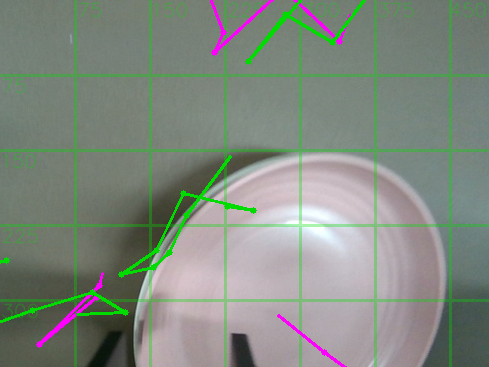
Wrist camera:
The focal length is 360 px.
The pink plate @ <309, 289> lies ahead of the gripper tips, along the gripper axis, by 6.4cm.
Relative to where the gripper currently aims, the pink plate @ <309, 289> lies 7.9cm to the right and 1.8cm up.
